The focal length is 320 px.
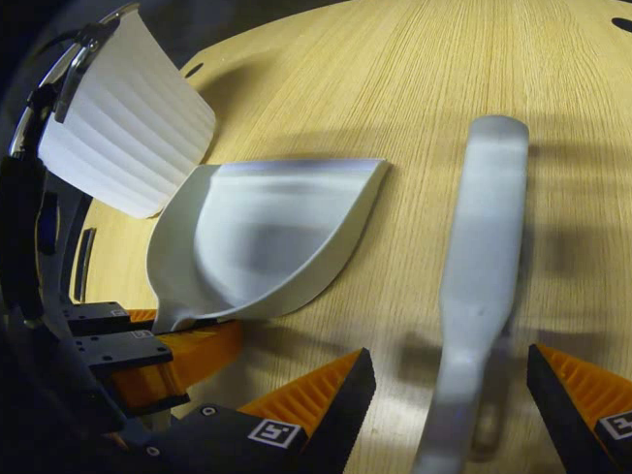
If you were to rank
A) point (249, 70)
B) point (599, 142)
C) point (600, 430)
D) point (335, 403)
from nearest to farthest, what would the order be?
point (600, 430) < point (335, 403) < point (599, 142) < point (249, 70)

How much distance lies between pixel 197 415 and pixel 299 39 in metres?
0.476

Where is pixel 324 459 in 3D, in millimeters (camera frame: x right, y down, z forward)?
(-6, 80, 80)

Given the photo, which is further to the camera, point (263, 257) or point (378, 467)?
point (263, 257)

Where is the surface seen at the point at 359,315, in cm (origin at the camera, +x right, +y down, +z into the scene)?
(2.5, 5.4, 18.8)

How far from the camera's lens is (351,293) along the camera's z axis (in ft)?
0.642

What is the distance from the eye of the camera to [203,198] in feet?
0.990

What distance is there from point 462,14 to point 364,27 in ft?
0.395

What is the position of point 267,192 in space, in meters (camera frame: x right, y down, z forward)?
(-0.042, -0.041, 0.264)

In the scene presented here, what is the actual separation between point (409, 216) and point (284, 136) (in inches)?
6.17

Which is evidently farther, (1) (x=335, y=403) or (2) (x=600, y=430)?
(1) (x=335, y=403)

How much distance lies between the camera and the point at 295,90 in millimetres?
313

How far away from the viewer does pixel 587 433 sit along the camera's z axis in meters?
0.049

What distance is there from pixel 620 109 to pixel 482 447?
293 mm

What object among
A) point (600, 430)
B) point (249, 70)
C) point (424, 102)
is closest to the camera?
point (600, 430)

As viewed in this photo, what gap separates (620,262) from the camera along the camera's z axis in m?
0.118

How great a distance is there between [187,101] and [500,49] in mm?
324

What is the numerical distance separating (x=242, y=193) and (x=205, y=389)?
0.193 meters

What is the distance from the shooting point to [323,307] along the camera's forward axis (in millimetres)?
202

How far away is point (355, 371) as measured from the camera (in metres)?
0.126

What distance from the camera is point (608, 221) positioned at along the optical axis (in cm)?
12.8

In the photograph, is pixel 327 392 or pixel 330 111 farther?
pixel 330 111

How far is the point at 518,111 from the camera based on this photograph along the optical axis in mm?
183
